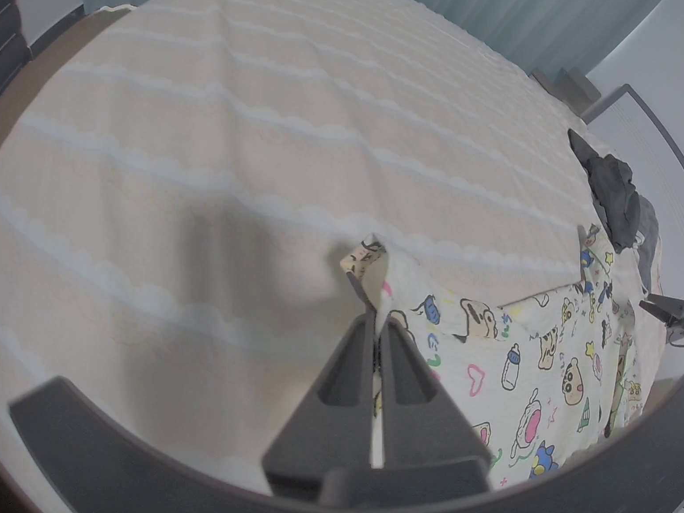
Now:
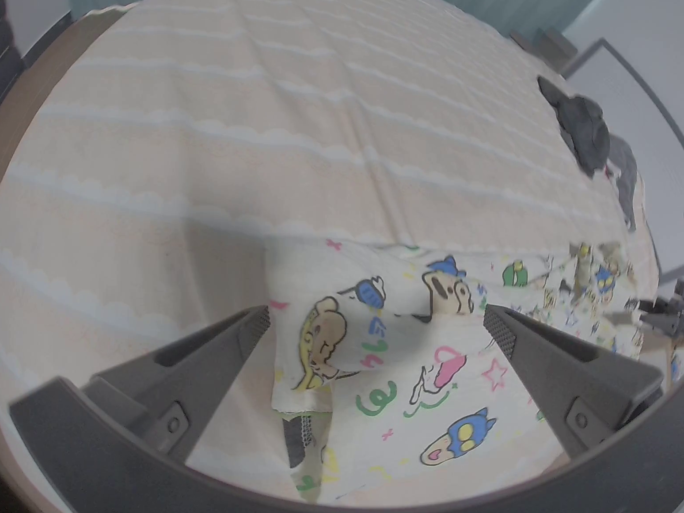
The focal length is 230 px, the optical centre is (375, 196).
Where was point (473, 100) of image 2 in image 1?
[521, 186]
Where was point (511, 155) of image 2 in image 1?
[558, 264]
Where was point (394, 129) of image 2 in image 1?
[436, 276]
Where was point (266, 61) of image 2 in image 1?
[249, 151]
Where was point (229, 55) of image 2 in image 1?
[195, 135]
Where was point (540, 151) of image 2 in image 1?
[580, 242]
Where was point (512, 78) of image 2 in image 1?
[548, 138]
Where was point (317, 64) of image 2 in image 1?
[330, 155]
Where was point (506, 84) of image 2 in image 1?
[545, 149]
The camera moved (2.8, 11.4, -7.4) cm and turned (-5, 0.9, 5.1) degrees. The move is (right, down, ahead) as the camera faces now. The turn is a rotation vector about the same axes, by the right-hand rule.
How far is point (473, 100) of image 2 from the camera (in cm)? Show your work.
Match in image 1: (521, 186)
Lens distortion: too large to triangulate
Depth ≈ 37.3 cm
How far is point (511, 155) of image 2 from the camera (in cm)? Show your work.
Match in image 1: (558, 264)
Lens distortion: too large to triangulate
Depth ≈ 33.6 cm
